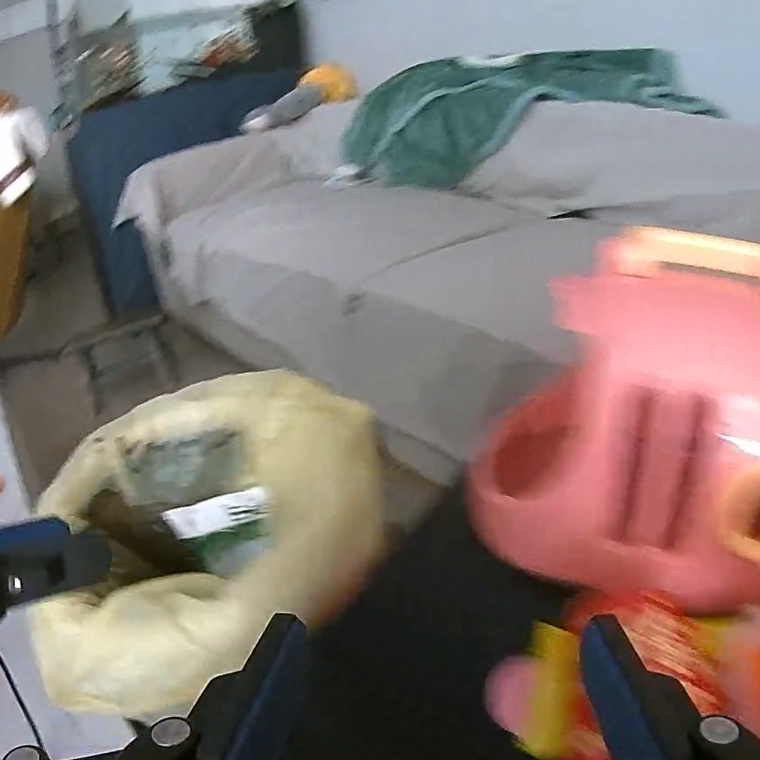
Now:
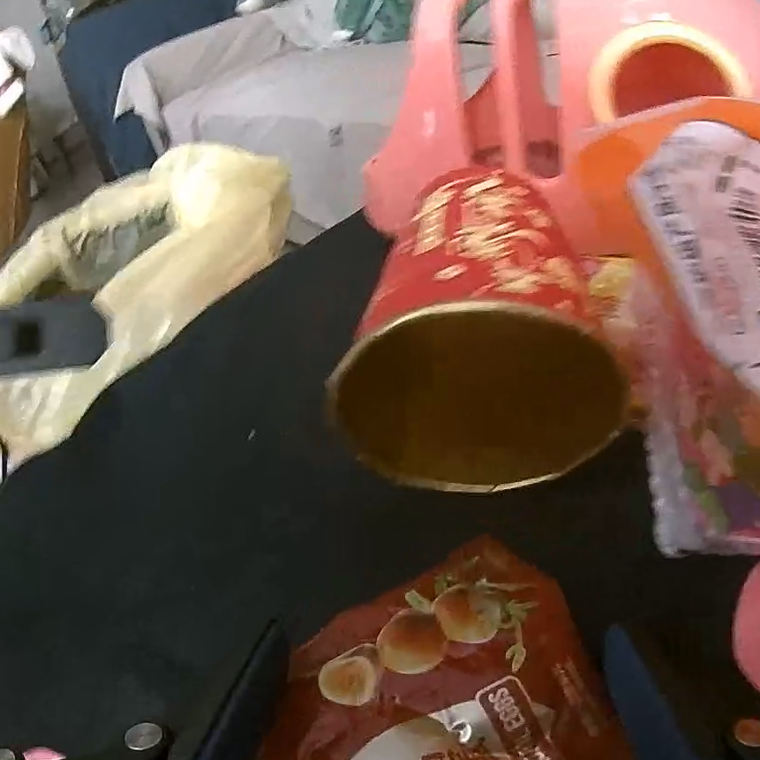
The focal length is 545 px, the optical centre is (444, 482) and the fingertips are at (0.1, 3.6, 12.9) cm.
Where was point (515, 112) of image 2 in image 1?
[656, 515]
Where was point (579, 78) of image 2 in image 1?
[714, 497]
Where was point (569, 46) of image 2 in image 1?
[714, 468]
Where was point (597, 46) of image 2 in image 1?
[733, 471]
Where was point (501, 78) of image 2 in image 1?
[651, 484]
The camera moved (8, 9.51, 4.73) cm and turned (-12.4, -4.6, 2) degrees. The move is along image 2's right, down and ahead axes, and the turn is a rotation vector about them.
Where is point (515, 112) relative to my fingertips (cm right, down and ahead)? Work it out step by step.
Match in image 1: (656, 515)
Lens distortion: too large to triangulate
Depth by eye ≈ 16.1 cm
Right of the camera ≈ 2.5 cm
Down from the camera ≈ -13.2 cm
From the fingertips = (right, down, depth) - fingertips = (2.5, -13.2, 16.1) - (0.1, 3.6, 12.9) = (2.4, -16.8, 3.2) cm
Would closing now pinch that exact spot? no
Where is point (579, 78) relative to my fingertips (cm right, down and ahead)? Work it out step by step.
Match in image 1: (714, 497)
Lens distortion: too large to triangulate
Depth by eye ≈ 14.2 cm
Right of the camera ≈ 4.6 cm
Down from the camera ≈ -13.6 cm
From the fingertips = (right, down, depth) - fingertips = (4.6, -13.6, 14.2) - (0.1, 3.6, 12.9) = (4.5, -17.2, 1.3) cm
Would closing now pinch that exact spot? no
